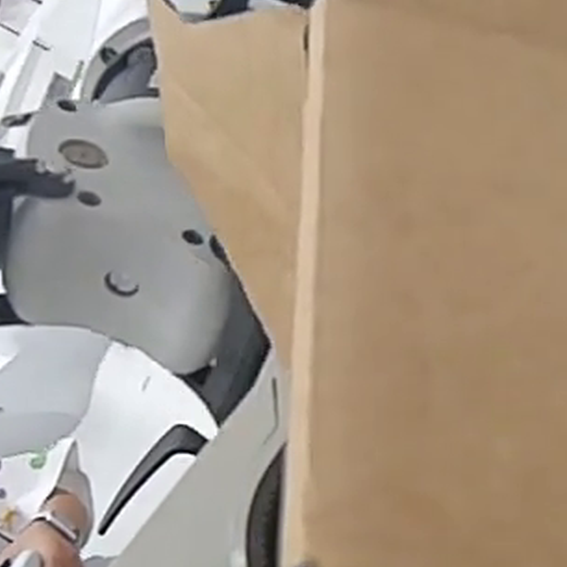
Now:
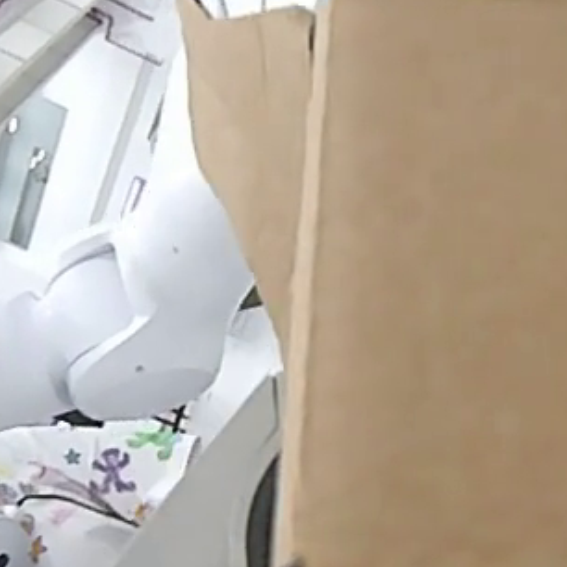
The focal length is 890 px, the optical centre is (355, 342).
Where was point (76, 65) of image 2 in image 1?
out of view
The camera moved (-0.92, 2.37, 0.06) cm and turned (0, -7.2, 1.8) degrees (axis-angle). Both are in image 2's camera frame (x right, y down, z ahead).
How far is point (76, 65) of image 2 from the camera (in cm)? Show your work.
Match in image 1: out of view, so can't triangulate
Depth ≈ 601.8 cm
